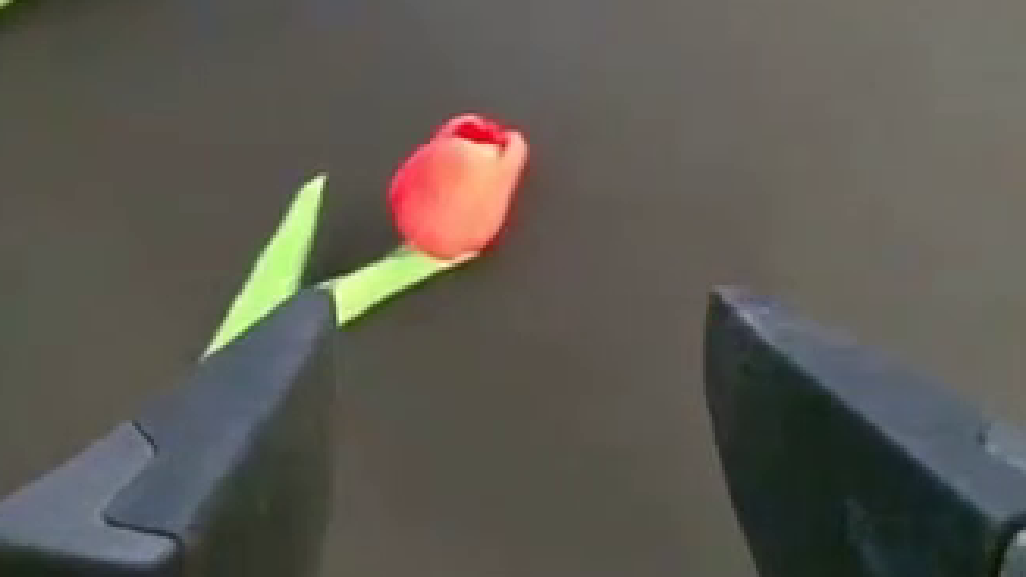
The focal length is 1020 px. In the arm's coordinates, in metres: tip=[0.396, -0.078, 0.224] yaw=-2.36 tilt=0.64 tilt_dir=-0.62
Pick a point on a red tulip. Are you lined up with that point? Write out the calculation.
Red tulip: pixel (456, 189)
Where the gripper would land if lowered vertically: (570, 401)
Offset right in the picture ~ -0.033 m
Offset up in the picture ~ 0.062 m
Picture right, in the arm's axes = (cos(yaw), sin(yaw)) = (cos(-2.36), sin(-2.36)) = (-0.710, -0.704)
Picture up, in the arm's axes = (-sin(yaw), cos(yaw)) = (0.704, -0.710)
Move = offset right * picture right + offset up * picture up = -0.033 * (-0.710, -0.704) + 0.062 * (0.704, -0.710) = (0.067, -0.021) m
Goal = tip + move = (0.396, -0.078) + (0.067, -0.021) = (0.463, -0.099) m
Length of the move = sqrt(0.067**2 + (-0.021)**2) = 0.070 m
Lined up (within 0.02 m)? 0.070 >= 0.02, so no
